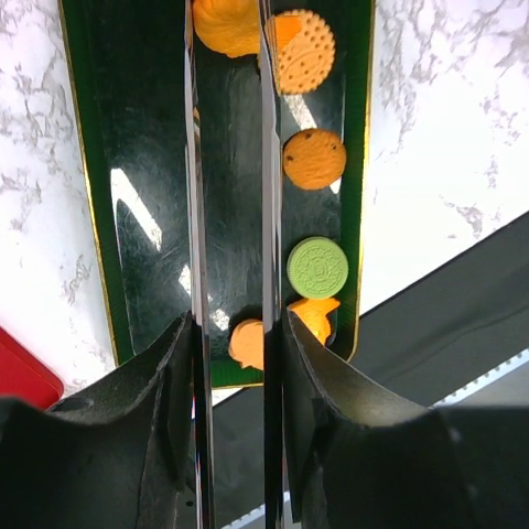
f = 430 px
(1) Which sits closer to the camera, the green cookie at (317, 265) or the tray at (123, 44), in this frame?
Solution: tray
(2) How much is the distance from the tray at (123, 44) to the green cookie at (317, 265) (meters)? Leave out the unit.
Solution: 0.193
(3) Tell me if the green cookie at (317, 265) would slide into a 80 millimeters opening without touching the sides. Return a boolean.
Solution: True
